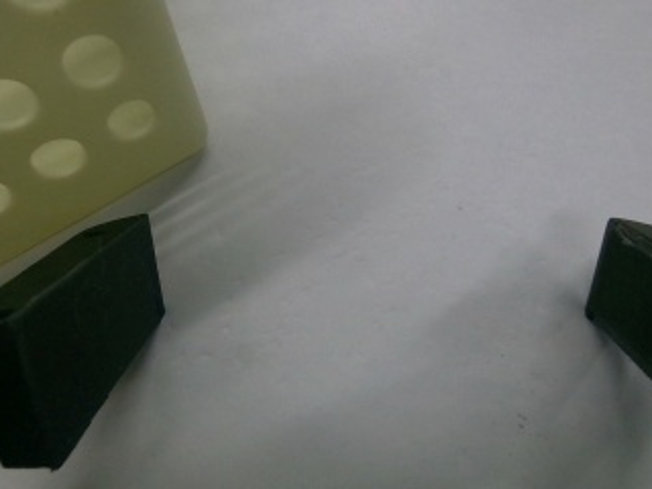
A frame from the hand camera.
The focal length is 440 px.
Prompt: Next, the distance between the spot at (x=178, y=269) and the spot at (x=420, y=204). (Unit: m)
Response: approximately 0.058 m

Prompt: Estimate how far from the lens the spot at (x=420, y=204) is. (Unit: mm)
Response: approximately 106 mm

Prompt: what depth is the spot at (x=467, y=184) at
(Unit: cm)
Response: approximately 10.8 cm

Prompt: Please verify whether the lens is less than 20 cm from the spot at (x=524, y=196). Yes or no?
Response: yes

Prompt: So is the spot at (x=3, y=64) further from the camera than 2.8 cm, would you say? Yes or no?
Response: yes

